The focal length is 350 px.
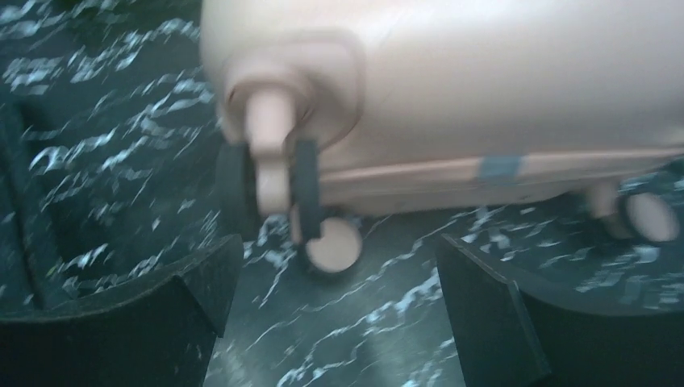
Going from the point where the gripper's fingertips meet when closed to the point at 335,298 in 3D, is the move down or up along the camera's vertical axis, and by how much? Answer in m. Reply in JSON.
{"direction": "down", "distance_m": 0.078}

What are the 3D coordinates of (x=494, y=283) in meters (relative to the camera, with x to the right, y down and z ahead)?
(0.040, 0.023, 0.092)

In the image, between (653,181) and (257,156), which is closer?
(257,156)

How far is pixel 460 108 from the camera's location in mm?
180

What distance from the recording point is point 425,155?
20.8 cm

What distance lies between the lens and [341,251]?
0.978ft

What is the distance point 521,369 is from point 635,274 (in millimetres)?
369

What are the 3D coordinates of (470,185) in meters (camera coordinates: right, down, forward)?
(0.085, -0.007, 0.232)

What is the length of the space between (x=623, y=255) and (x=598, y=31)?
278mm

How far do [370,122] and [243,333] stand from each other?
0.237 metres

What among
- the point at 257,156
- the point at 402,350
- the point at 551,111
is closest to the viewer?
the point at 257,156

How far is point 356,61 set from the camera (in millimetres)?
167

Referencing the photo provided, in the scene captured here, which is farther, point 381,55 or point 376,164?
point 376,164

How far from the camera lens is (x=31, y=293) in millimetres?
334

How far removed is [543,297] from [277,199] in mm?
121

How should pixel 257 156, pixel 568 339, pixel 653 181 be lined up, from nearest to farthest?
pixel 568 339, pixel 257 156, pixel 653 181

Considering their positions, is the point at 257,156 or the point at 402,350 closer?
the point at 257,156

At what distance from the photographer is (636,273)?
0.346m

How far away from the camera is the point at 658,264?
0.350 metres

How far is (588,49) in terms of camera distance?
176mm

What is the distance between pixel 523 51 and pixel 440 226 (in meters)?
0.217

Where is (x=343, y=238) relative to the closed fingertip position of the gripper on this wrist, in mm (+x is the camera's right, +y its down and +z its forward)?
(2, 16, 151)

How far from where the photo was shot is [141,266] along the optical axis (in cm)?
34.3

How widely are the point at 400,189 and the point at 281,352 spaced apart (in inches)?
7.47

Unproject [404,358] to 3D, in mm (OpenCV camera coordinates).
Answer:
(56, 145, 314)

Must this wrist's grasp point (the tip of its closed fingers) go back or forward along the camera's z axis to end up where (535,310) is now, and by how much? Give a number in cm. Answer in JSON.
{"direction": "back", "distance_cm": 7.6}

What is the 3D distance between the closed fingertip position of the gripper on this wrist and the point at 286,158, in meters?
0.051
